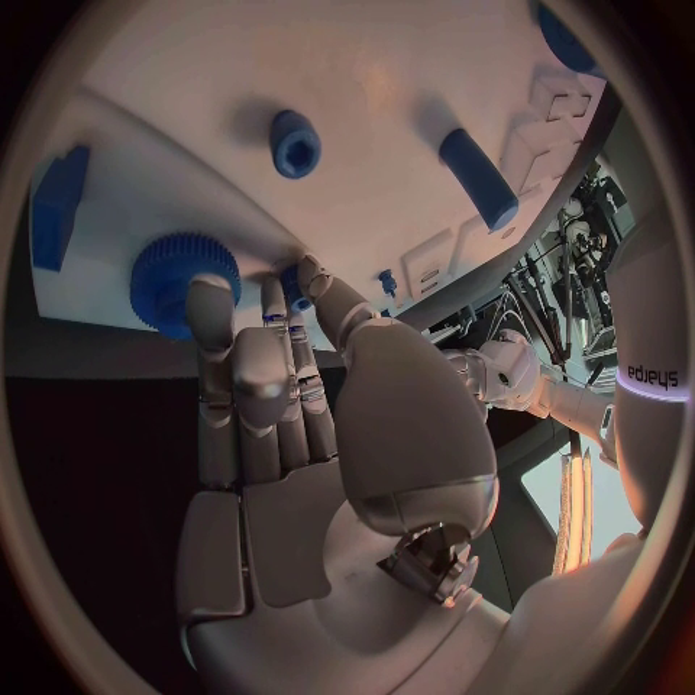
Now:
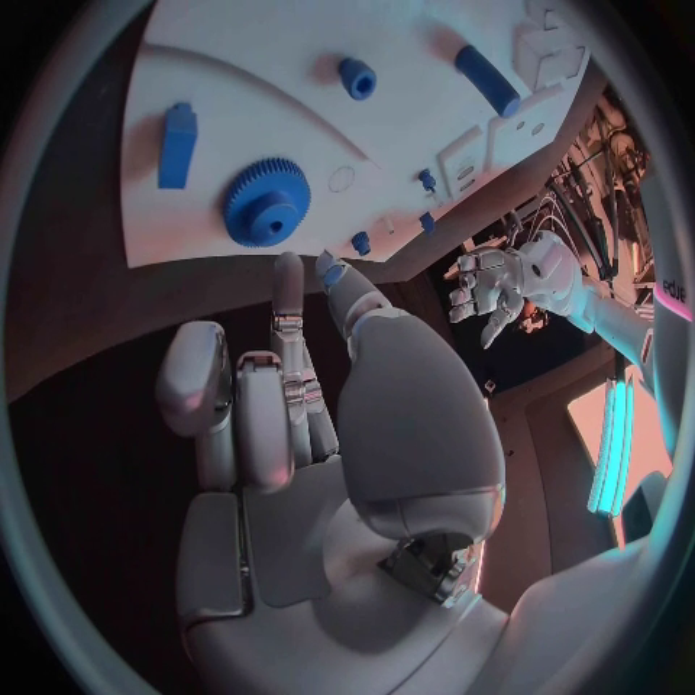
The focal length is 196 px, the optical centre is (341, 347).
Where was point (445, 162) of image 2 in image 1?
[409, 265]
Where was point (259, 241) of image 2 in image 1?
[170, 332]
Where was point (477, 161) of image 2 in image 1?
[443, 264]
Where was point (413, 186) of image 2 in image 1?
[371, 285]
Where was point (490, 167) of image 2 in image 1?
[454, 269]
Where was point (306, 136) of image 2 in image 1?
[240, 211]
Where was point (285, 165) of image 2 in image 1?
[209, 244]
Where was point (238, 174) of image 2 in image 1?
[155, 241]
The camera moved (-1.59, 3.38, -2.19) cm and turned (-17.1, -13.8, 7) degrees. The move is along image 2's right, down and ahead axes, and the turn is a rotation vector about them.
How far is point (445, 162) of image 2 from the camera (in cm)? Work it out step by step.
Match in image 1: (409, 265)
Lens distortion: too large to triangulate
Depth by eye ≈ 15.7 cm
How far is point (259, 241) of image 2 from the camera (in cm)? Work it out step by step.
Match in image 1: (170, 332)
Lens distortion: too large to triangulate
Depth by eye ≈ 11.5 cm
